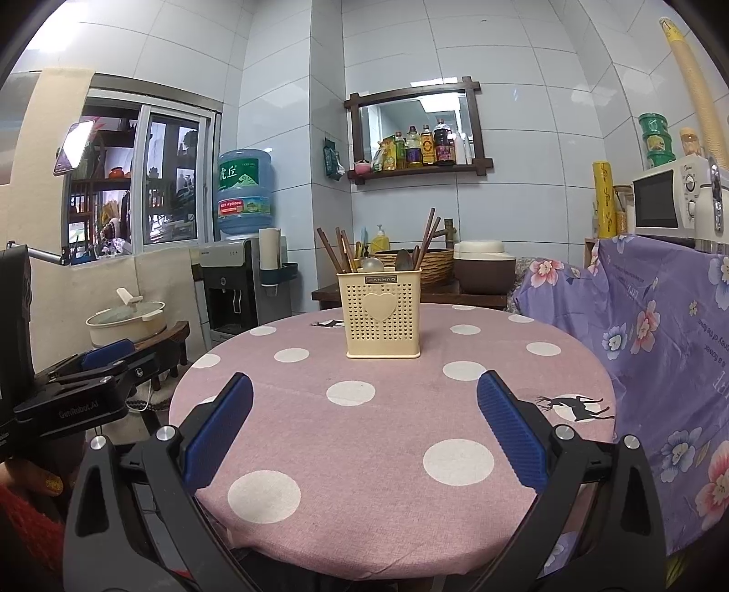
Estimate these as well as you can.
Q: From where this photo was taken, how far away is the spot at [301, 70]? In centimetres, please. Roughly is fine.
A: roughly 106 cm
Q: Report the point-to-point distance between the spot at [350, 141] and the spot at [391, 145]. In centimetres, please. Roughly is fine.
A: roughly 29 cm
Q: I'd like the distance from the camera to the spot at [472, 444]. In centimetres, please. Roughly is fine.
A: roughly 25 cm
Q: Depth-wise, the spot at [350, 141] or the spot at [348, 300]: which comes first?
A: the spot at [348, 300]
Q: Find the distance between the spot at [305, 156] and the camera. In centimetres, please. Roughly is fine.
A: roughly 115 cm
